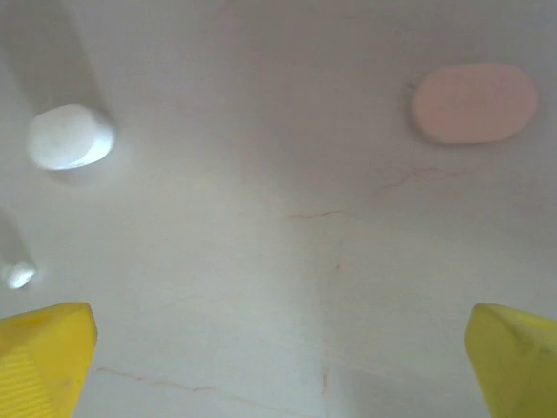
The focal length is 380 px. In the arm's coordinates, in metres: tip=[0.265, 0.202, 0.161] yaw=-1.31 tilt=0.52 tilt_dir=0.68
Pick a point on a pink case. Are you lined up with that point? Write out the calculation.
Pink case: pixel (475, 103)
Going straight down, the gripper lands at: (333, 243)
Error right in the picture ~ 0.076 m
Error up in the picture ~ 0.079 m
Picture right, in the arm's axes = (cos(yaw), sin(yaw)) = (cos(-1.31), sin(-1.31)) = (0.258, -0.966)
Picture up, in the arm's axes = (-sin(yaw), cos(yaw)) = (0.966, 0.258)
Move = error right * picture right + error up * picture up = 0.076 * (0.258, -0.966) + 0.079 * (0.966, 0.258) = (0.096, -0.053) m
Goal = tip + move = (0.265, 0.202) + (0.096, -0.053) = (0.361, 0.149) m
Length of the move = sqrt(0.096**2 + (-0.053)**2) = 0.110 m
Lined up (within 0.02 m)? 0.110 >= 0.02, so no
